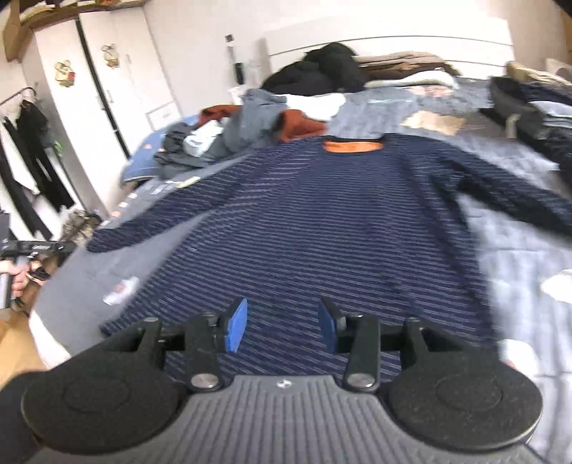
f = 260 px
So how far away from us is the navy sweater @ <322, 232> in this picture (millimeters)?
Roughly 370 mm from the viewpoint.
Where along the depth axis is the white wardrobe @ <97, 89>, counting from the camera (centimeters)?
Its depth is about 144.6 cm.
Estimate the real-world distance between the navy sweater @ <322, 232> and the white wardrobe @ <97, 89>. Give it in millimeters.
That's roughly 2186 mm.
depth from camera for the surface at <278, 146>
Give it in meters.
0.653 m or so.
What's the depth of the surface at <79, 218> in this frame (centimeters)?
It's about 169.4 cm away.
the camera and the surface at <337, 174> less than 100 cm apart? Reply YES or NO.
YES.
